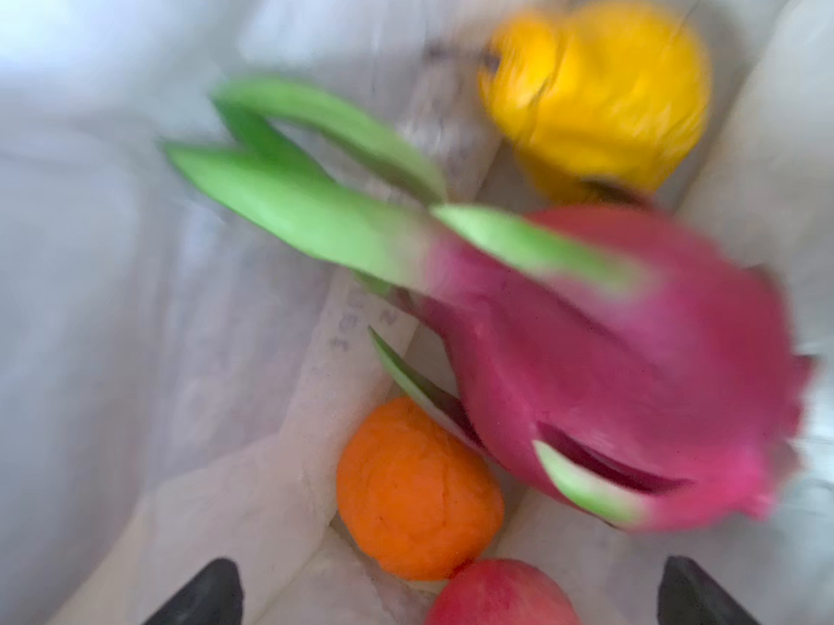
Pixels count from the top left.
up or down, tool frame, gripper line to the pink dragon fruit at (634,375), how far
up by 2.3 cm

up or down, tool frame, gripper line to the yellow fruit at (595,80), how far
up by 7.8 cm

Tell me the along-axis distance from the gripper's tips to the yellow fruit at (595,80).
roughly 9.2 cm

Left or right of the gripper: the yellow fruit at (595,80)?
right

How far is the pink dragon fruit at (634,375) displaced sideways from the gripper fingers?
right by 4.4 cm

